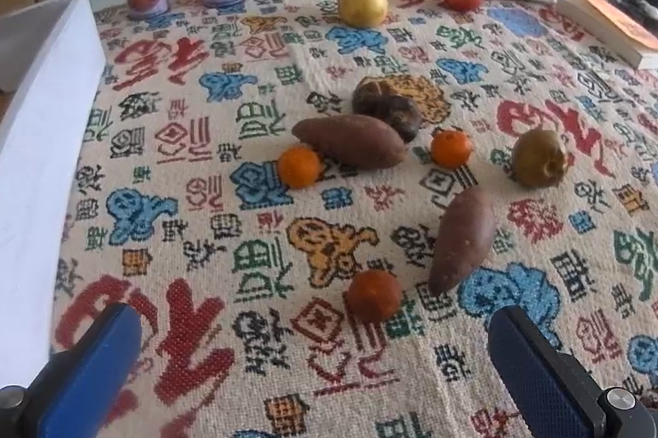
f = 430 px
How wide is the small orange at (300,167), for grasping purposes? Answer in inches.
Around 1.3 inches

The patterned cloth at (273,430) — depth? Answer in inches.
Around 7.9 inches

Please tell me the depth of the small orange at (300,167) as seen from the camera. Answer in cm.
Around 31.1 centimetres

